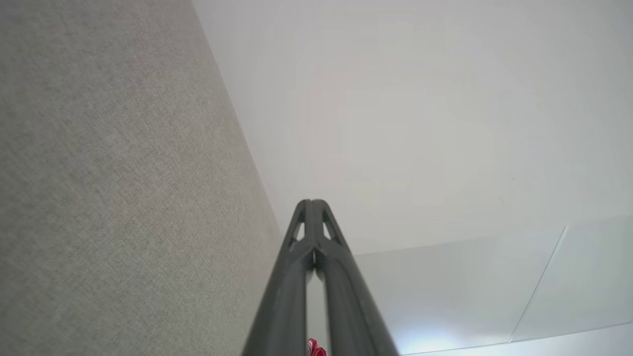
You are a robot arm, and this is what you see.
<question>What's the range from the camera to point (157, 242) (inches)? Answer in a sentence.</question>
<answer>From where the picture was taken, point (157, 242) is about 8.0 in away.</answer>
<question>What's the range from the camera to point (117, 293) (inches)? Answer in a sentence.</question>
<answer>From where the picture was taken, point (117, 293) is about 6.5 in away.</answer>
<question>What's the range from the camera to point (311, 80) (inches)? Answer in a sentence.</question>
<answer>From where the picture was taken, point (311, 80) is about 21.2 in away.</answer>
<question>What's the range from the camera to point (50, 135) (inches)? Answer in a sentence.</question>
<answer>From where the picture was taken, point (50, 135) is about 5.3 in away.</answer>
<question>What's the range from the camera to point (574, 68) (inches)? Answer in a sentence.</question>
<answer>From where the picture was taken, point (574, 68) is about 18.4 in away.</answer>
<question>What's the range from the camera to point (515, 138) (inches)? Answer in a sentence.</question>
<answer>From where the picture was taken, point (515, 138) is about 22.1 in away.</answer>
